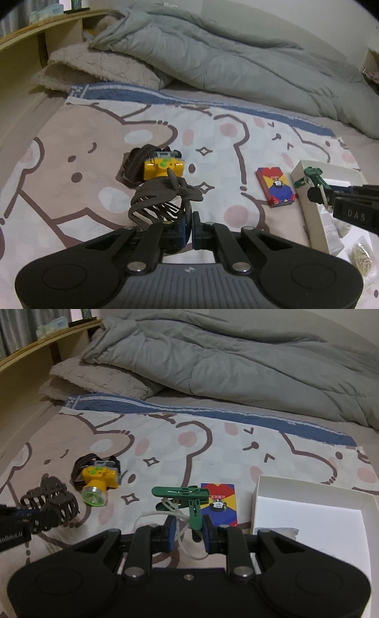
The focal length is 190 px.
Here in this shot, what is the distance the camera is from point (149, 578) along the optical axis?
51 mm

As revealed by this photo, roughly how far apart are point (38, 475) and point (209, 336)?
2.401 ft

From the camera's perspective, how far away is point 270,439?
395 millimetres

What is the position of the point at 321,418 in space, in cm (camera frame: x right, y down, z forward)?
(45.7, -16.2, 50.9)

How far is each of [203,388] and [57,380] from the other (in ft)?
1.933

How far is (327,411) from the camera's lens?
1.613 feet

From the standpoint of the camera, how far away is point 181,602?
4.2 cm

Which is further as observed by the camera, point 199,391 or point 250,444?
point 199,391

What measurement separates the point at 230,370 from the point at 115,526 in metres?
0.544

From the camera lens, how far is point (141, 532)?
0.086 m

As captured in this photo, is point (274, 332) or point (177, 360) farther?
point (274, 332)

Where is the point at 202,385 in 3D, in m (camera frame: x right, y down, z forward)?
(0.042, -0.249, 0.559)

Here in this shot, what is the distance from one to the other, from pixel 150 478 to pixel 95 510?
0.125 meters

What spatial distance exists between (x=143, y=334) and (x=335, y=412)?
737 millimetres

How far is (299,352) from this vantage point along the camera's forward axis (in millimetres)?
566

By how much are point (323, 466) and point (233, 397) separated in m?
0.340

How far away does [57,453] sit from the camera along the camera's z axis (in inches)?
15.91

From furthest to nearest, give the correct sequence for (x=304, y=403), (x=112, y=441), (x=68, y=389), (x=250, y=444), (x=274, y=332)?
(x=274, y=332) > (x=68, y=389) > (x=304, y=403) > (x=112, y=441) > (x=250, y=444)

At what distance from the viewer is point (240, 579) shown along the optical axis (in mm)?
50

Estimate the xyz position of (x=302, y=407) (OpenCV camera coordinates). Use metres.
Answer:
(0.368, -0.186, 0.505)

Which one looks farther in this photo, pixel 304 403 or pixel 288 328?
pixel 288 328

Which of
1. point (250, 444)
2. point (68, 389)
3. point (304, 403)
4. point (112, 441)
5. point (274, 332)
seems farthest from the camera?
point (274, 332)

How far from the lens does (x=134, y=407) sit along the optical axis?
52.6 centimetres
